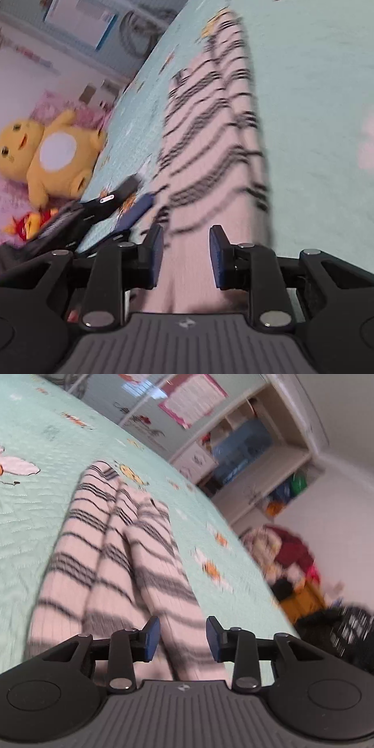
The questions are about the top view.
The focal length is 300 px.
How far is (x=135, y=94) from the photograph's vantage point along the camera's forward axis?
108.3 centimetres

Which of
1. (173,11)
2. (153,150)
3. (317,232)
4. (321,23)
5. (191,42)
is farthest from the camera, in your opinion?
(173,11)

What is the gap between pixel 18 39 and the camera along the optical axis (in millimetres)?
2170

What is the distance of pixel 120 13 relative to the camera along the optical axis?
2086 mm

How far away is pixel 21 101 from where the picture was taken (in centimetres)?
196.4

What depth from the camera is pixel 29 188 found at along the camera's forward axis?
4.435 ft

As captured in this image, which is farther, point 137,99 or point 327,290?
point 137,99

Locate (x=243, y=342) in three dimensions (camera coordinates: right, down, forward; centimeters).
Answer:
(1.2, 3.3, 5.7)

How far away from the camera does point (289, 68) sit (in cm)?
27.6

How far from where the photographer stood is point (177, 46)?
0.822 meters

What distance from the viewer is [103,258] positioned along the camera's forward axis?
0.089m

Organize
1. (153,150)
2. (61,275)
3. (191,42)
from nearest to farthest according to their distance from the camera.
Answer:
(61,275)
(153,150)
(191,42)

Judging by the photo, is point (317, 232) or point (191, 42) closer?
point (317, 232)

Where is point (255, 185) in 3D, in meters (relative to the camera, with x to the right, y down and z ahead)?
(0.053, 0.000, 0.229)

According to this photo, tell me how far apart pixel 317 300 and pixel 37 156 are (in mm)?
1538

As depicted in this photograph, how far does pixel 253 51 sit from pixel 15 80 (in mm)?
2280

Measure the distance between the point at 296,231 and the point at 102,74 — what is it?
106.38 inches

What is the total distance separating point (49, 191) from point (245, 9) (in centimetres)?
123.8

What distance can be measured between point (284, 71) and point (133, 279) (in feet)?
0.872

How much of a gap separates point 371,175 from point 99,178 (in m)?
0.857

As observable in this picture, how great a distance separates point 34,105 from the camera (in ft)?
6.535

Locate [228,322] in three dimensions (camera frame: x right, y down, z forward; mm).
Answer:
(9, 30, 62)

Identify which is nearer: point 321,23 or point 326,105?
point 326,105
